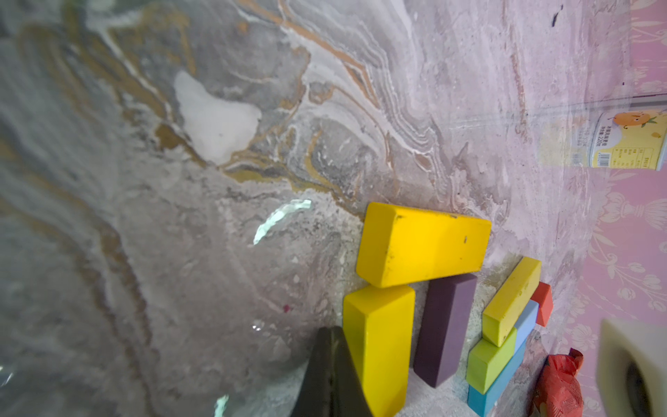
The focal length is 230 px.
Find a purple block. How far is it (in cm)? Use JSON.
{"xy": [450, 294], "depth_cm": 12.8}
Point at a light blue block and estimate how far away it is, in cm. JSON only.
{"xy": [480, 401], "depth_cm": 20.5}
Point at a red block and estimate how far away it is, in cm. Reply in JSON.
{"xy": [543, 293], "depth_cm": 26.6}
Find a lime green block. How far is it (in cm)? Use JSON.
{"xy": [490, 358], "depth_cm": 18.9}
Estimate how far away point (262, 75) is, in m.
0.07
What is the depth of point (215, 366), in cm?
7.3
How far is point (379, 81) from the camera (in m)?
0.09
